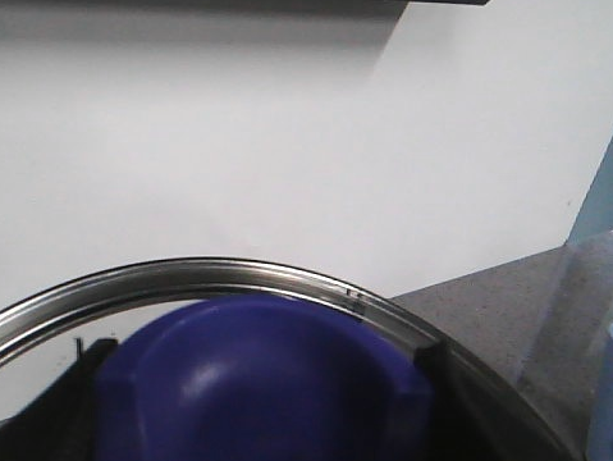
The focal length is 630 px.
Input: does the point at [438, 352] exceed 60 millimetres in distance from the camera
Yes or no?
Output: yes
Input: What depth does the camera see the point at [175, 389] at, in mm? No need to be exact. Say it as you would aloud.
Output: one hundred eleven millimetres
Input: distance from camera to the point at [284, 240], in mm? No need to be exact. Say it as you would aloud.
Output: five hundred millimetres
